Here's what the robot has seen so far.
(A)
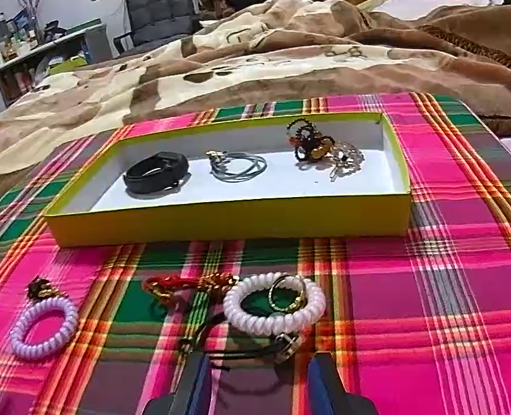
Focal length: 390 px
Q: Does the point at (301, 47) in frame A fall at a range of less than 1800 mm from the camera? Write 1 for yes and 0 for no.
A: 1
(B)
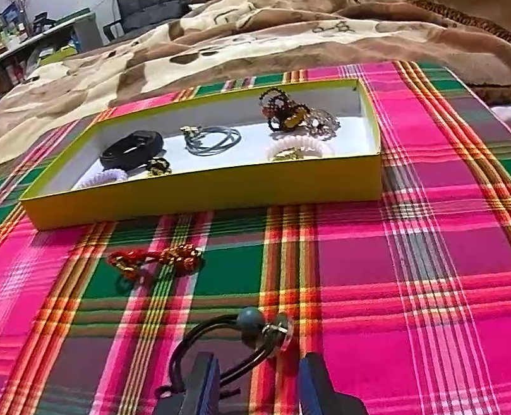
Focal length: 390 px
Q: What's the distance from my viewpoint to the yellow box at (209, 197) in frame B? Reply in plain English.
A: Approximately 256 mm.
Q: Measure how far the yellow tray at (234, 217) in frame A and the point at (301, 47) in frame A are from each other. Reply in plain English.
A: Close to 954 mm.
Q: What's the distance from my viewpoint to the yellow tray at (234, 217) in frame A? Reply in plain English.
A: Roughly 258 mm.
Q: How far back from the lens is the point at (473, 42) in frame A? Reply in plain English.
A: 807 mm, roughly.
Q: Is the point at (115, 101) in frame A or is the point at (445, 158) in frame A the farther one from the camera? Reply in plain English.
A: That would be the point at (115, 101) in frame A.
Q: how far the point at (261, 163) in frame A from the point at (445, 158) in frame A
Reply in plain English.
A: About 172 mm, straight-line.
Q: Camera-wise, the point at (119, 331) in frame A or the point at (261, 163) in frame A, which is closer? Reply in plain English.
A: The point at (119, 331) in frame A is nearer.
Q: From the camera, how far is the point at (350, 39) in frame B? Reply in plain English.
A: Somewhere near 813 mm.
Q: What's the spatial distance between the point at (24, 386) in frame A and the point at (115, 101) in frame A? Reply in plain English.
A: That's roughly 814 mm.
